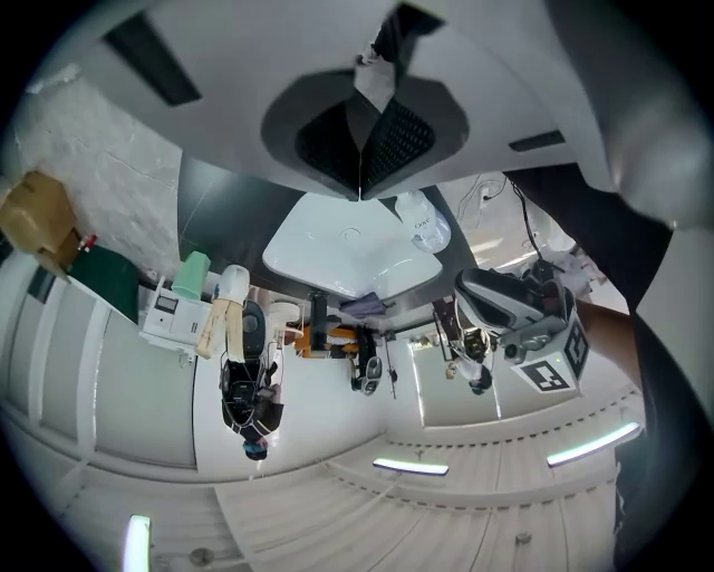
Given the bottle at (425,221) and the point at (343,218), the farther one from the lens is the point at (343,218).
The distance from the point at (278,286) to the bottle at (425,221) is 40.8 cm.
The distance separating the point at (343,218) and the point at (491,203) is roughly 137.5 cm.
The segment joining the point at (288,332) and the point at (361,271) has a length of 208.3 cm.
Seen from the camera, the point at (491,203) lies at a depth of 107.0 cm.
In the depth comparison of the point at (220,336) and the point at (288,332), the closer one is the point at (220,336).
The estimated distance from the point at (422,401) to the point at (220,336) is 422.7 cm.
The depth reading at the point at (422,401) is 321.0 cm.
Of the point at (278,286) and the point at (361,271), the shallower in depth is the point at (278,286).
